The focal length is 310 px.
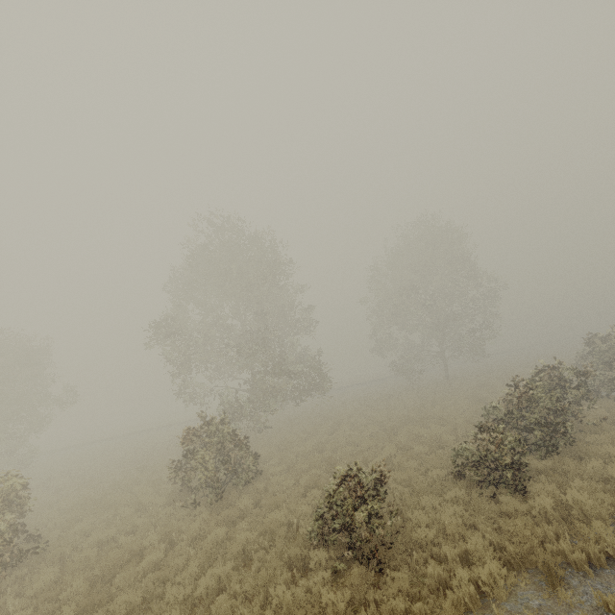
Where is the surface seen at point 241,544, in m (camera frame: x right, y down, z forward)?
(-1.78, 6.41, 8.32)

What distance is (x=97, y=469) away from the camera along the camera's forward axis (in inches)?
894

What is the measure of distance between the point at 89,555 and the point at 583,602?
12.3 m

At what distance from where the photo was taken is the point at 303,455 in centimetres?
1638

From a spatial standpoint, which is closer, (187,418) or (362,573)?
(362,573)

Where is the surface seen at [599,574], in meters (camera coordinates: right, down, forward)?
(5.35, 4.89, 5.64)

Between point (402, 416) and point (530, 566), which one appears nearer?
point (530, 566)

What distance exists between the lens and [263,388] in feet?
72.9

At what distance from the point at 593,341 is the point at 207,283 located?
2791cm

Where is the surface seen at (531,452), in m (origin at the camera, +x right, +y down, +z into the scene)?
(8.13, 5.24, 11.15)

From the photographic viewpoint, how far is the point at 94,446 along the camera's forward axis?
113 ft

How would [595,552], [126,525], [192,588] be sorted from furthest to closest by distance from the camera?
[126,525]
[192,588]
[595,552]

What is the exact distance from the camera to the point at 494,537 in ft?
22.7

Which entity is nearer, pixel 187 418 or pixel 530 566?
pixel 530 566

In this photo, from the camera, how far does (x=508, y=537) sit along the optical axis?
20.8 feet

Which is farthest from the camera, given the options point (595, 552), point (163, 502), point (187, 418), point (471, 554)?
point (187, 418)

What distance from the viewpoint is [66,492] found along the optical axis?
17.4m

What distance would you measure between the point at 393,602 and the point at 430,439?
9764mm

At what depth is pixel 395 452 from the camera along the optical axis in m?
13.5

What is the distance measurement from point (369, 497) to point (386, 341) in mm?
29426

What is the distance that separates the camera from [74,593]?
25.4 ft

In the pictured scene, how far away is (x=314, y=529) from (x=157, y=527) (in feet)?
24.1

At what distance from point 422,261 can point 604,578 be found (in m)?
32.1
